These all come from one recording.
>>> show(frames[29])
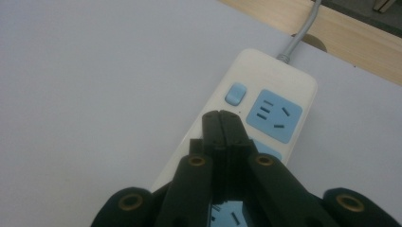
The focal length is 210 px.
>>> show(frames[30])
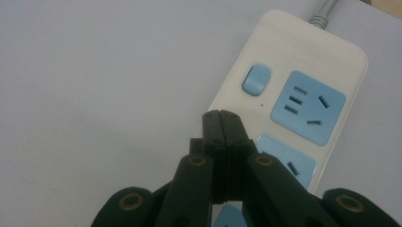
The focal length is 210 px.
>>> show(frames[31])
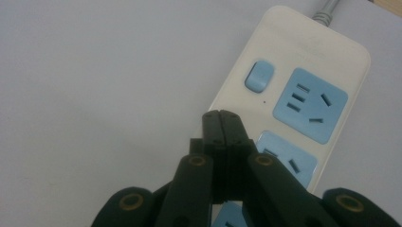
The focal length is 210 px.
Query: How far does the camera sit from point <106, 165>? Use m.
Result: ~0.137 m
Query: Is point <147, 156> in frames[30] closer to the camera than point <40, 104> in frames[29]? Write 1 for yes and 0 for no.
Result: 1
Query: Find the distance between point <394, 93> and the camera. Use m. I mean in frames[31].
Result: ~0.150 m
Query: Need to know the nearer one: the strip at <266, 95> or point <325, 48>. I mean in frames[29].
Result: The strip at <266, 95>
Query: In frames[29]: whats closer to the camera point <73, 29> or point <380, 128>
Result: Point <380, 128>
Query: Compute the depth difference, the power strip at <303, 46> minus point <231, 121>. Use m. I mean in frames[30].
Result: ~0.035 m
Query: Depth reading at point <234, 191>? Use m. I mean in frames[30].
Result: ~0.080 m
